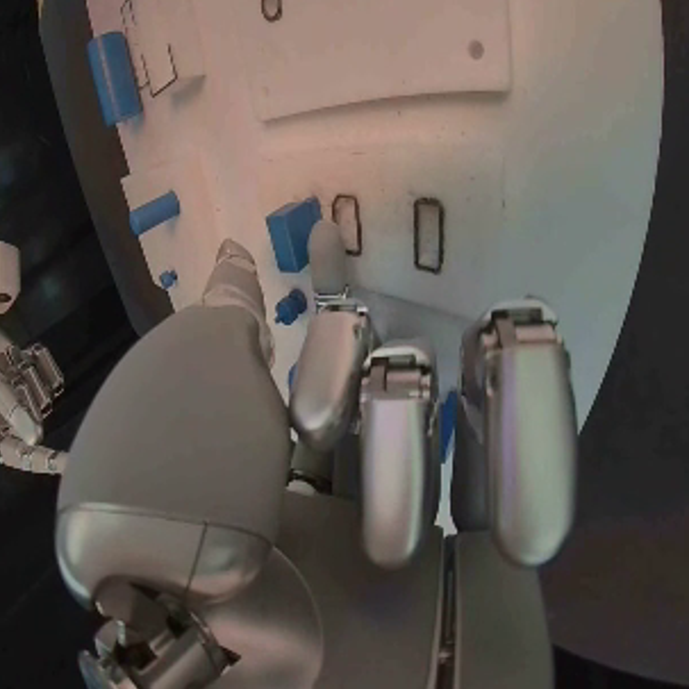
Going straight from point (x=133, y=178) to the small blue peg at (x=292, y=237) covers twenty-one centimetres.
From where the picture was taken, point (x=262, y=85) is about twelve centimetres away.
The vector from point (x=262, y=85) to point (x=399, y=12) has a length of seven centimetres.
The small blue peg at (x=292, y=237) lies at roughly twelve centimetres from the camera.
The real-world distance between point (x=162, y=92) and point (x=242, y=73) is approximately six centimetres.
